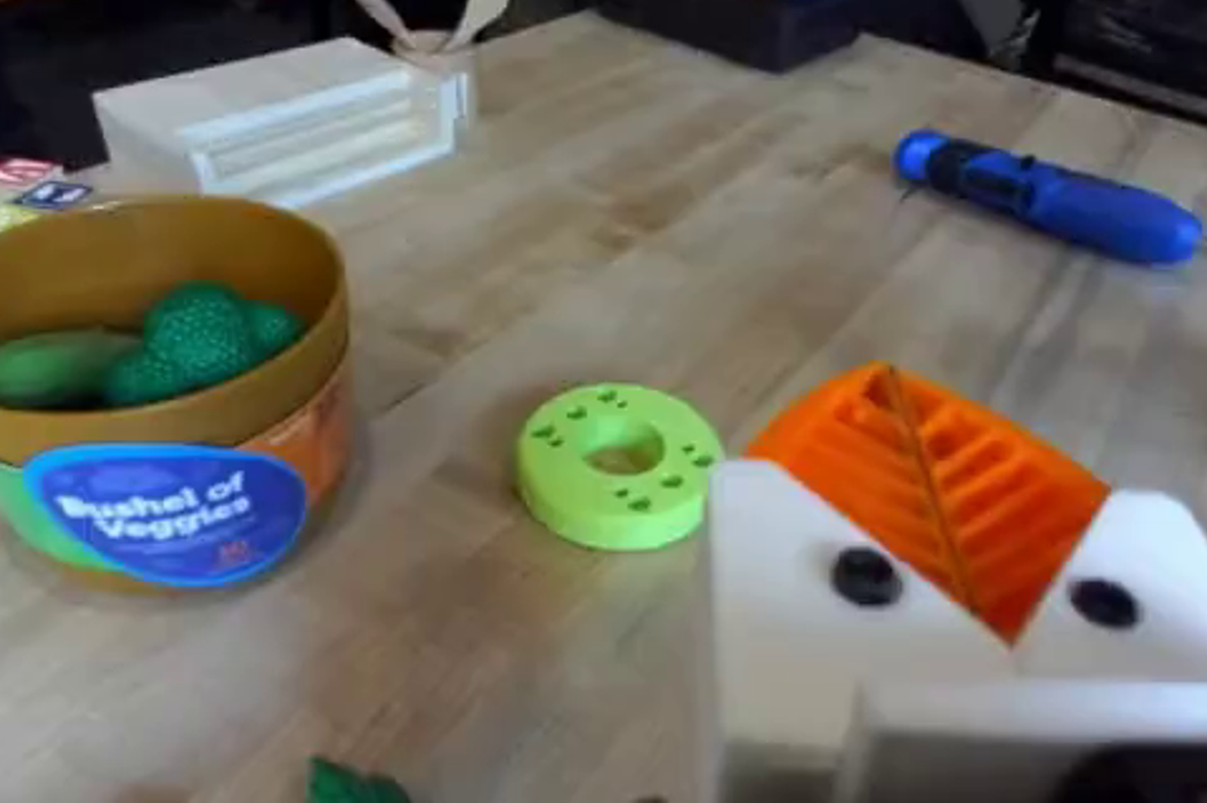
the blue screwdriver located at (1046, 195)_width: 1.8 inches
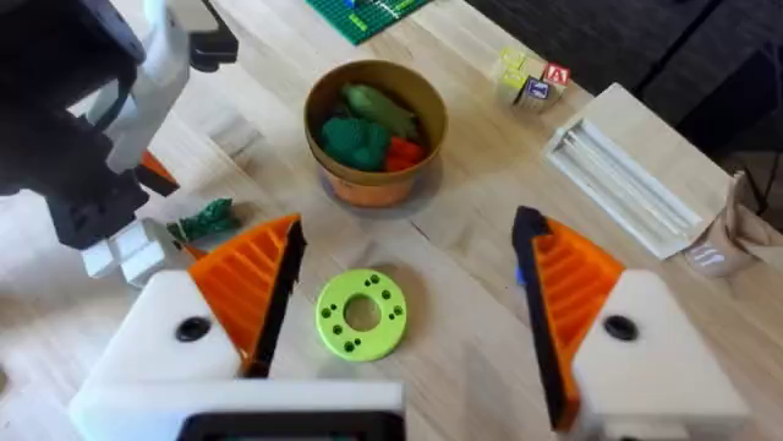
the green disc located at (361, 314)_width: 3.5 inches
